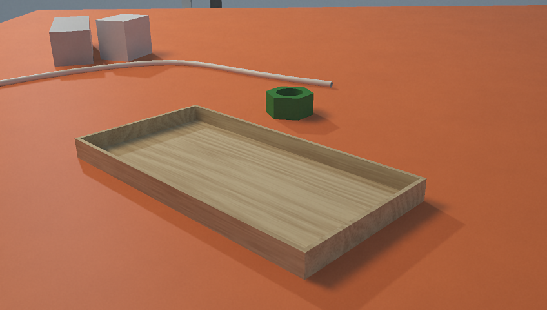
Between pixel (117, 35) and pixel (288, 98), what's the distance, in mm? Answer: 272 mm.
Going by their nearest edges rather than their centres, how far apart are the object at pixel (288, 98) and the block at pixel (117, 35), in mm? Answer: 234 mm.
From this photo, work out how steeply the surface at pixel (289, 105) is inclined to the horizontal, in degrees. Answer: 90 degrees.
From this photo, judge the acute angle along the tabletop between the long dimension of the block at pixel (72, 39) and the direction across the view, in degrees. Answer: 72 degrees.
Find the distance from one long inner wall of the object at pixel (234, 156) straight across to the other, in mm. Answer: 90 mm.
